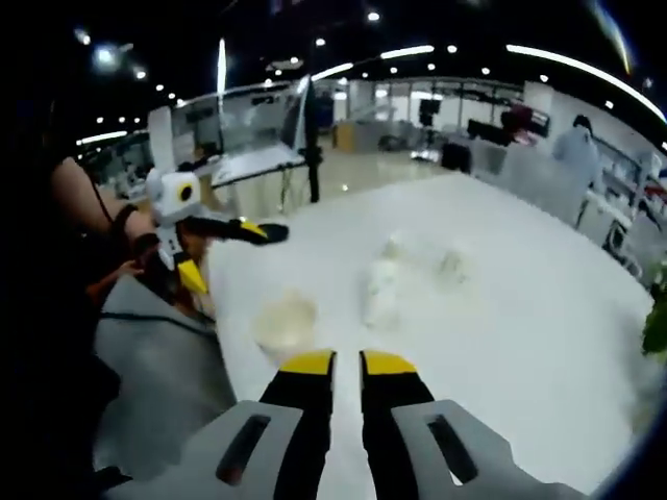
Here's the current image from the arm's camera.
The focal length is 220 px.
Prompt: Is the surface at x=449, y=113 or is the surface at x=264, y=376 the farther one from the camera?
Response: the surface at x=449, y=113

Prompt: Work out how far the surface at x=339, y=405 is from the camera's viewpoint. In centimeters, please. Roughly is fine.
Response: 21 cm

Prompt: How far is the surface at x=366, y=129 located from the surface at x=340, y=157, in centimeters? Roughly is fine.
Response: 99 cm

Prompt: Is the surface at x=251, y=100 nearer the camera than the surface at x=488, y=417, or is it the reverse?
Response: the surface at x=488, y=417

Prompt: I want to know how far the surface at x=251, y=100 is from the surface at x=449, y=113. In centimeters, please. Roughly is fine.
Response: 490 cm

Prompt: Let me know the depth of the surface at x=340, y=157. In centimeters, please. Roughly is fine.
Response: 464 cm

